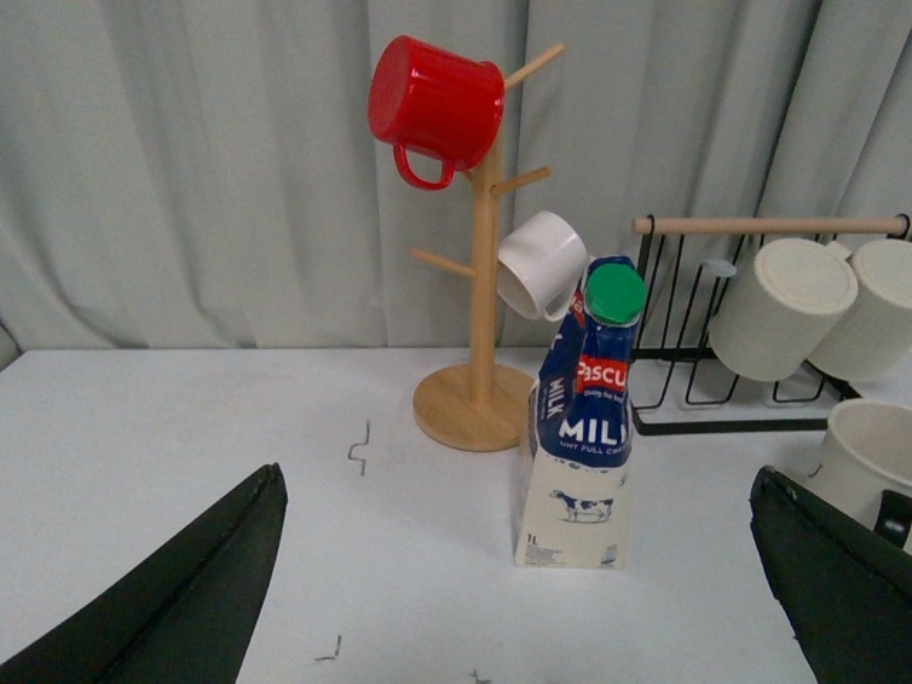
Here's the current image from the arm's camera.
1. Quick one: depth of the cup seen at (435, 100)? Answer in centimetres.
35.5 cm.
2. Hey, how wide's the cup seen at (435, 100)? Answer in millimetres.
89 mm.
